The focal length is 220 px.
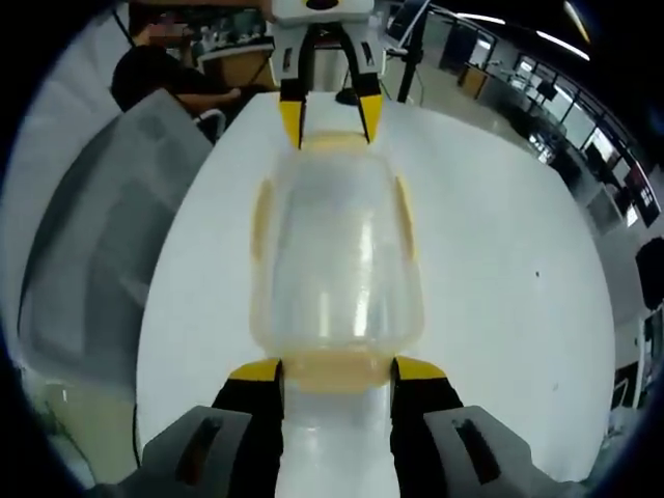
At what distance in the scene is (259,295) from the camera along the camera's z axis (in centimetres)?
20.9

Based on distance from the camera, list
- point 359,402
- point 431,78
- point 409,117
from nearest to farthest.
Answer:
point 359,402
point 409,117
point 431,78

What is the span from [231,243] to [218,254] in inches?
0.85

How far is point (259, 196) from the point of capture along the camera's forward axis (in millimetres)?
279

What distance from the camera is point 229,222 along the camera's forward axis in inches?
10.12

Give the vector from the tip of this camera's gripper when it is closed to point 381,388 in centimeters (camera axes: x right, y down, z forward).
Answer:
(3.5, 7.6, 5.8)

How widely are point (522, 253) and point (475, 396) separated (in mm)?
255

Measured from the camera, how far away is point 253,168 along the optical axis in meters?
0.30

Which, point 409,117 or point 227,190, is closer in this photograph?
point 227,190

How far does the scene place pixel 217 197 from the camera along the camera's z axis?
0.899 ft

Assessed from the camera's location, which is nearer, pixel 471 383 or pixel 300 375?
pixel 300 375

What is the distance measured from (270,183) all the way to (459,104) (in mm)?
3816

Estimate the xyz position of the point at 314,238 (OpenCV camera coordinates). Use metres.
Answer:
(-0.018, -0.016, 0.202)

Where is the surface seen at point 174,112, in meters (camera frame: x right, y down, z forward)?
(-0.282, -0.253, 0.247)

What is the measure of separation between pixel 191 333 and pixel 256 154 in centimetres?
28.7

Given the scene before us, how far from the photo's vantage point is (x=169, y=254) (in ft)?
0.75

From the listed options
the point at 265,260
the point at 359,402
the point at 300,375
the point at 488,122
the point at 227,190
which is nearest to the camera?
the point at 300,375

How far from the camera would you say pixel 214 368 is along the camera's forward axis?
0.18 m

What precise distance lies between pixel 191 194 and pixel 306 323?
0.875 ft

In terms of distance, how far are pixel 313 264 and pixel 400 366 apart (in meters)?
0.12

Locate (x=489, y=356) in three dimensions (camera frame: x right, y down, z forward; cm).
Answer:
(19.2, 12.5, 20.2)

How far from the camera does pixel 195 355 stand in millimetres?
181

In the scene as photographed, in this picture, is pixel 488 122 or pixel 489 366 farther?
pixel 488 122

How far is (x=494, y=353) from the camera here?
0.20 meters

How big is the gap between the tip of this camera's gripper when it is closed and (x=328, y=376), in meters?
0.03

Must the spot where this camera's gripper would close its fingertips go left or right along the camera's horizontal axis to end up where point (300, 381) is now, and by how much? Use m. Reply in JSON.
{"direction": "left", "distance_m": 0.031}

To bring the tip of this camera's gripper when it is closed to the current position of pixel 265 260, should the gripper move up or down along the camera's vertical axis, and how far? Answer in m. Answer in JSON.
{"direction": "up", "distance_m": 0.050}
